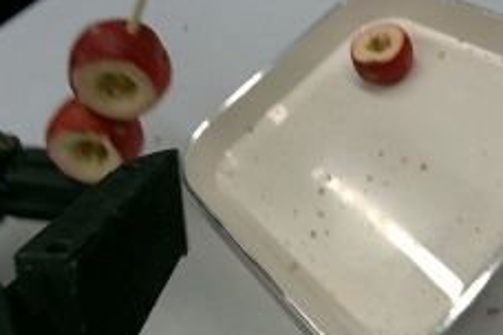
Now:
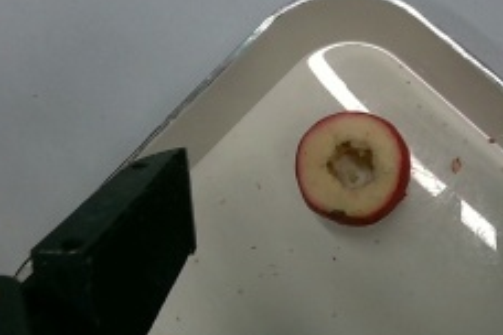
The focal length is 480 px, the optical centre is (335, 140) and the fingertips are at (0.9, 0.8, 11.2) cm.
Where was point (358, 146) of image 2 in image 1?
[382, 36]
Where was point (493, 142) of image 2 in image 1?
[461, 42]
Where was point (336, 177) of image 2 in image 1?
[370, 50]
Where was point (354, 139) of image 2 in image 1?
[380, 34]
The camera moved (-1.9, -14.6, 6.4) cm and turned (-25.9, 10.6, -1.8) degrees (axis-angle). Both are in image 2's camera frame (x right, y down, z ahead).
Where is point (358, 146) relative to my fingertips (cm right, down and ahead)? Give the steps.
In image 1: (382, 36)
Lens distortion: small
Corrected for the turn = (382, 36) rotated by (25.9, -10.6, 1.8) degrees = (300, -236)
Shift in y = -236 − 146 = -382 px
Pixels from centre = -236 − 140 = -376 px
Depth = (focal length × move down − pixels from centre × move ahead) / shift = (480 × (-14.6) − (-376) × 6.4) / (-382) = (-7008 − (-2406.4)) / (-382) = -4601.6 / (-382) = 12.0 cm
Right of the camera = (x − centre x) × depth / focal length = (358 − 335) × 12.0 / 480 = 0.6 cm
Down from the camera = (y − centre y) × depth / focal length = (146 − 140) × 12.0 / 480 = 0.1 cm
From the fingertips = (right, down, depth) − fingertips = (0.6, 0.1, 12.0) − (0.9, 0.8, 11.2) = (-0.3, -0.7, 0.8) cm
Between the fingers? maybe
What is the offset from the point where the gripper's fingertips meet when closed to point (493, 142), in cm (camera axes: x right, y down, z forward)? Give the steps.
In image 1: (461, 42)
Lens distortion: small
Corrected for the turn = (461, 42) rotated by (25.9, -10.6, 1.8) degrees = (393, -215)
Shift in y = -215 − 142 = -357 px
Pixels from centre = -215 − 140 = -355 px
Depth = (focal length × move down − pixels from centre × move ahead) / shift = (480 × (-14.6) − (-355) × 6.4) / (-357) = (-7008 − (-2272)) / (-357) = -4736 / (-357) = 13.3 cm
Right of the camera = (x − centre x) × depth / focal length = (493 − 335) × 13.3 / 480 = 4.4 cm
Down from the camera = (y − centre y) × depth / focal length = (142 − 140) × 13.3 / 480 = 0.1 cm
From the fingertips = (right, down, depth) − fingertips = (4.4, 0.1, 13.3) − (0.9, 0.8, 11.2) = (3.5, -0.7, 2.1) cm
Between the fingers? no
